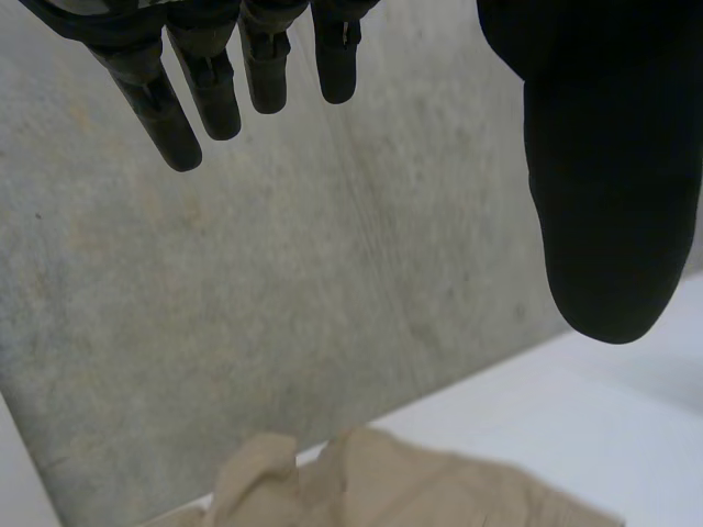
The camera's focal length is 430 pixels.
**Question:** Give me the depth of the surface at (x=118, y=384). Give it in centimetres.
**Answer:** 62.8 centimeters.

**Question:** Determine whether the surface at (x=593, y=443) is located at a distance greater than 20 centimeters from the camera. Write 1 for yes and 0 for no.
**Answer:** 1

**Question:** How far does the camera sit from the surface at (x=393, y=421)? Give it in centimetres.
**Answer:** 69.1 centimeters.

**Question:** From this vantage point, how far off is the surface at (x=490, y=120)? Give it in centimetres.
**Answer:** 74.3 centimeters.

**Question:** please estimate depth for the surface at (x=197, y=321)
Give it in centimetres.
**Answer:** 64.8 centimeters.

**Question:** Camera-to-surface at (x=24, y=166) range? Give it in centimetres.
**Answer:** 58.8 centimeters.

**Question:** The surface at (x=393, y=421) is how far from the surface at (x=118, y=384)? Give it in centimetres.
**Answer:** 42.1 centimeters.

